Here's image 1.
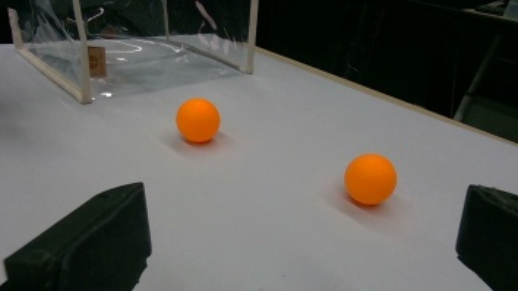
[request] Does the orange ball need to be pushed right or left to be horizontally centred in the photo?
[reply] left
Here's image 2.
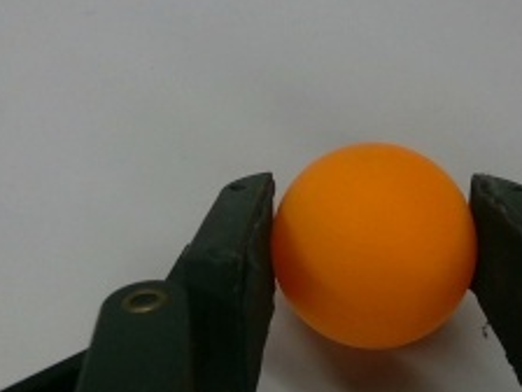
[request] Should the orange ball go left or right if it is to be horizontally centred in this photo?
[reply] left
